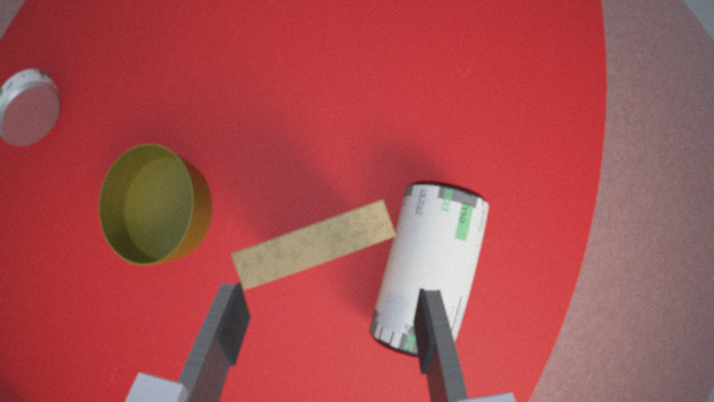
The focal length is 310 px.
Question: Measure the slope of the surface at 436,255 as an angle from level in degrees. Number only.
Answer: 17

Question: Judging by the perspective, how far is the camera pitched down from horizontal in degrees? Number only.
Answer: 82

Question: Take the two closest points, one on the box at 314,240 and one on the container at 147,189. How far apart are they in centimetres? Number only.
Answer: 6

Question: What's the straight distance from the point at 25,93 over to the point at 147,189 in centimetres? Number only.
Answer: 19

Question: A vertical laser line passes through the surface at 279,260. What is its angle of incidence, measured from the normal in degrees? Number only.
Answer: 0

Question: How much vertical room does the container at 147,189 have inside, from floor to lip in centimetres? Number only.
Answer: 4

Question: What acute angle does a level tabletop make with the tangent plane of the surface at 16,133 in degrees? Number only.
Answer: 90

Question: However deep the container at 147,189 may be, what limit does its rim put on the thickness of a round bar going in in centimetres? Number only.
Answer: 9

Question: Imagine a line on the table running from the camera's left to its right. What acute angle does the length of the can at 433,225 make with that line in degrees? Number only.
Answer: 75

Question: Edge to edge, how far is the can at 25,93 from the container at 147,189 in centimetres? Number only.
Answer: 15

